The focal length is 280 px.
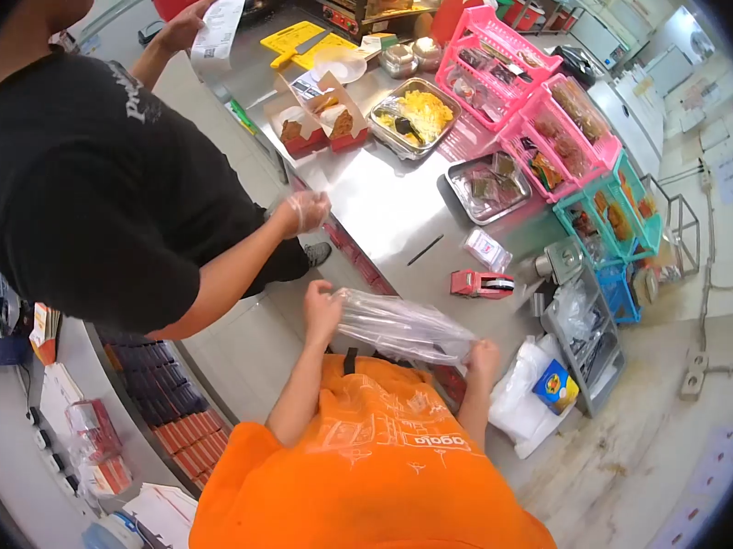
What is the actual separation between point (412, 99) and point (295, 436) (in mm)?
957

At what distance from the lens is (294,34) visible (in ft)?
2.689

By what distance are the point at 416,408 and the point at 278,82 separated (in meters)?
0.959

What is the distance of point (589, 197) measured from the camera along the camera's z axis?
645 millimetres

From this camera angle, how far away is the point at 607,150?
55.1 cm

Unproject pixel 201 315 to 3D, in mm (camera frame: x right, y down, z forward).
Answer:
(-231, 59, 344)

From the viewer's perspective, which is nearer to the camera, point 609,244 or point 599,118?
point 599,118

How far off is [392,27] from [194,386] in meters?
1.865

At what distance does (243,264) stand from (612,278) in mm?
1281

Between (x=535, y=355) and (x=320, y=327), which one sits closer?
(x=320, y=327)

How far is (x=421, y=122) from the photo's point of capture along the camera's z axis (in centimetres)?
75.6

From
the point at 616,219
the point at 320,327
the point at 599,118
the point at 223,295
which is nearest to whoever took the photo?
the point at 223,295

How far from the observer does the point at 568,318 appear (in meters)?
0.669

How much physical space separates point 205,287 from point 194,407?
1150mm

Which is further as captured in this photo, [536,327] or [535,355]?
[536,327]

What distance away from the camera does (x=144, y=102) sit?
0.611ft

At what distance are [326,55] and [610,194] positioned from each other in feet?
3.535

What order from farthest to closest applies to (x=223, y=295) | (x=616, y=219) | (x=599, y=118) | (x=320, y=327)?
(x=616, y=219) > (x=599, y=118) > (x=320, y=327) > (x=223, y=295)

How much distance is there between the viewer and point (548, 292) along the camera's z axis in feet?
2.459

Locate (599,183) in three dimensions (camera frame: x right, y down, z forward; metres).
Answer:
(0.748, -0.285, 0.627)

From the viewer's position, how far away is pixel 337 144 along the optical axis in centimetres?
72.8

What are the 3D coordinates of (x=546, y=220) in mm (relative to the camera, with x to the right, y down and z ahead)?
(636, -188, 829)

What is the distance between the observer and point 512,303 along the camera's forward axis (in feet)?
2.518
